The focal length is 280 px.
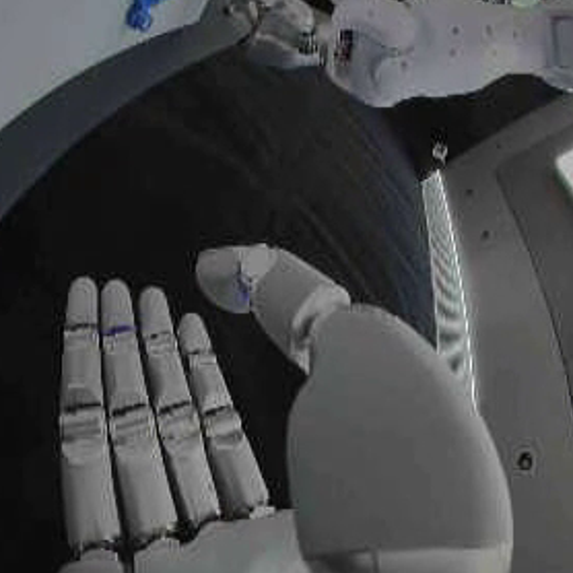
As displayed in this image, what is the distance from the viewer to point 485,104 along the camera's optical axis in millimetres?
2130

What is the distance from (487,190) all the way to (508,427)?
63.72 inches

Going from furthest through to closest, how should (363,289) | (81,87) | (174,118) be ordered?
(363,289) > (174,118) > (81,87)

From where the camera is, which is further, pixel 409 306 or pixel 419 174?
pixel 419 174

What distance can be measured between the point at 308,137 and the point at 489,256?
1439 millimetres

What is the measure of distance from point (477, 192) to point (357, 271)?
173.1 centimetres

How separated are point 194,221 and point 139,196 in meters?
0.152

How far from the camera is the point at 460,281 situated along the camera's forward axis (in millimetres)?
1787

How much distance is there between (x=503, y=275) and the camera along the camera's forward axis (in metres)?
1.539

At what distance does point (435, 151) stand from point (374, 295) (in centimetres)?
221.2

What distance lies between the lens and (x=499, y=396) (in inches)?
47.36

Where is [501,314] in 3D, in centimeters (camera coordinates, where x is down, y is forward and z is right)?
(7.7, 142.7, 133.1)

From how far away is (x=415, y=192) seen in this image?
232.5cm

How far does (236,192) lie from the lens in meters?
0.838

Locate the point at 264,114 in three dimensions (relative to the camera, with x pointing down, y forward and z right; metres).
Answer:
(-0.576, 1.094, -0.083)

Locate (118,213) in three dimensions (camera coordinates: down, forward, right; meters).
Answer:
(-0.148, 0.564, -0.378)

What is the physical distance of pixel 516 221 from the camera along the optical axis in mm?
1635

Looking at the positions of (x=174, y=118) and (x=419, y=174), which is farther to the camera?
(x=419, y=174)

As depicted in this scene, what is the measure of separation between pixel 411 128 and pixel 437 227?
101.7cm

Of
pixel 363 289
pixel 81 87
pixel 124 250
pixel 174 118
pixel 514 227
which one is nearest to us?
pixel 81 87

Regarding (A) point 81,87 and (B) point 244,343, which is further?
(B) point 244,343

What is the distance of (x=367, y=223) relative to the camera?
4.576ft

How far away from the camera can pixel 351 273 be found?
3.735ft
